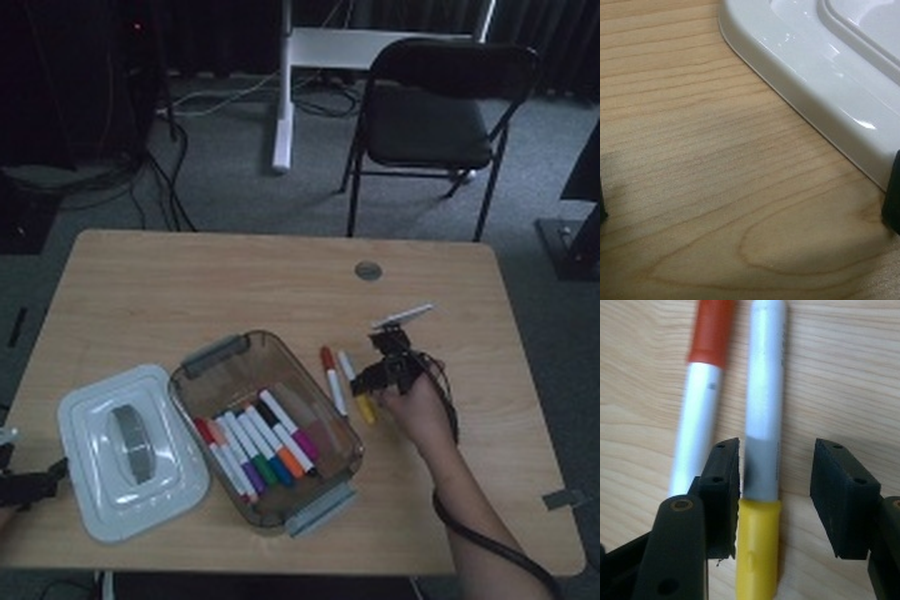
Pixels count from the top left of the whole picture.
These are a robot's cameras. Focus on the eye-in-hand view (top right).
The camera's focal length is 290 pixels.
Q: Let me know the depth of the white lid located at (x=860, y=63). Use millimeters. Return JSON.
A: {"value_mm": 131}
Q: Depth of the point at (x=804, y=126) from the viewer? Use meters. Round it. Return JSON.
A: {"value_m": 0.12}
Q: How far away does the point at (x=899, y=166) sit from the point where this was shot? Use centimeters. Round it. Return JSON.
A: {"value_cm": 9}
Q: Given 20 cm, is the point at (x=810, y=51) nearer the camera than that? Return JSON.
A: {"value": true}
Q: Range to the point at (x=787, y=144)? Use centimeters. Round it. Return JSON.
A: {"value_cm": 11}
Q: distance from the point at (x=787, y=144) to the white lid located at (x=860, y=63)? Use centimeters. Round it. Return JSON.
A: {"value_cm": 5}
